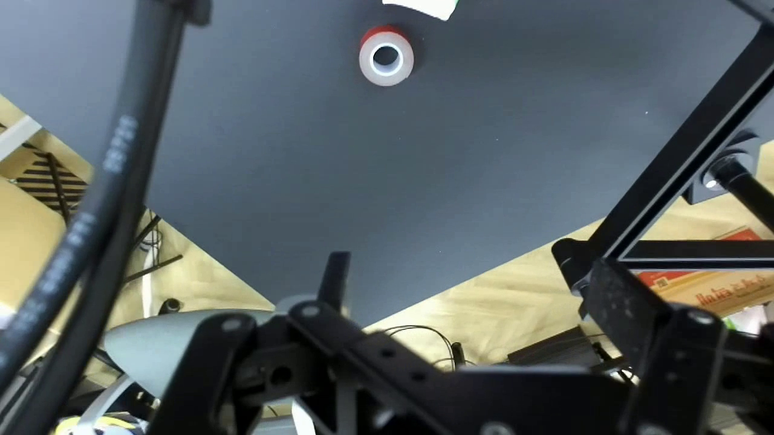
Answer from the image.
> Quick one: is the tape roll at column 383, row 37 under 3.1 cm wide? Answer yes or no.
No.
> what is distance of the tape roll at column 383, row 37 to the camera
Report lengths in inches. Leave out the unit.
16.4
